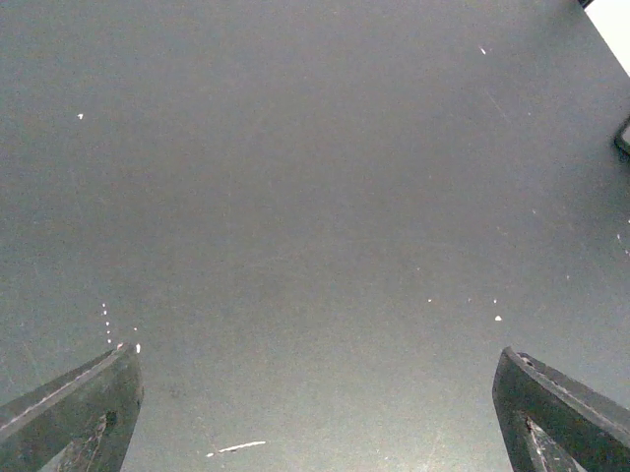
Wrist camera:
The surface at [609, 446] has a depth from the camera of 2 inches.
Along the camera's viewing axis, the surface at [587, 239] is 19 inches out.
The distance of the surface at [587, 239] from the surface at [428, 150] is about 9 inches.
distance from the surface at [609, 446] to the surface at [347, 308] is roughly 11 inches
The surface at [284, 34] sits 17 inches from the camera.
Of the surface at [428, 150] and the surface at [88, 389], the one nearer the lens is the surface at [88, 389].
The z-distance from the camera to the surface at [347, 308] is 13 inches.
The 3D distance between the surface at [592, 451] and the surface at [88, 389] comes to 4 inches.
